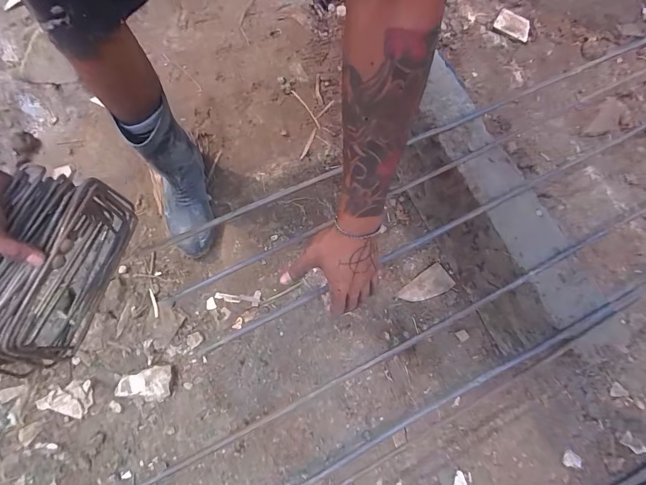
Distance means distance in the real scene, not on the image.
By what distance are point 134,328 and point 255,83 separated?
637mm

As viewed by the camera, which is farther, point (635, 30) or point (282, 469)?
point (635, 30)

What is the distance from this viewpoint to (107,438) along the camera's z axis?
0.63m

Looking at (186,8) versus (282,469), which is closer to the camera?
(282,469)

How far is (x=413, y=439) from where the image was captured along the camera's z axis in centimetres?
65.5

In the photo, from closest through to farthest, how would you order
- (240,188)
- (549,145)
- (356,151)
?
(356,151), (240,188), (549,145)

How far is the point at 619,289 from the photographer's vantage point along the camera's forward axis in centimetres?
76.7

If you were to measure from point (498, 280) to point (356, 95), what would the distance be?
1.532ft

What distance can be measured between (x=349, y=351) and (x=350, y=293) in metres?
0.30

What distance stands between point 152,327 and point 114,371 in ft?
0.33

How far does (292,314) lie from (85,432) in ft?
1.44

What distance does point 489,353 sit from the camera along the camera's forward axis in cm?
70.5

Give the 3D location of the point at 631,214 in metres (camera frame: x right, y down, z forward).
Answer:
(0.767, -0.069, 0.834)

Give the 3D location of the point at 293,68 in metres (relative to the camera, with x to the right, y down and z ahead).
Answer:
(-0.075, -0.442, 0.856)

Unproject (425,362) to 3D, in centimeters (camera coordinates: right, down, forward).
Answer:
(21.2, 24.8, 69.6)

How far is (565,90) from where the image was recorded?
2.962 ft

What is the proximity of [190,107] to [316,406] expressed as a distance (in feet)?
2.40

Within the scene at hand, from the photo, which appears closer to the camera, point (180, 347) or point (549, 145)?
point (180, 347)

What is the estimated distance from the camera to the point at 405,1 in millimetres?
219

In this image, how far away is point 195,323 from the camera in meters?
0.70

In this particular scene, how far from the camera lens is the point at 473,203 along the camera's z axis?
0.57 m

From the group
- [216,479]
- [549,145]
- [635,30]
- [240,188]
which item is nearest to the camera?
[216,479]

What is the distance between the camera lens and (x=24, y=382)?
632mm
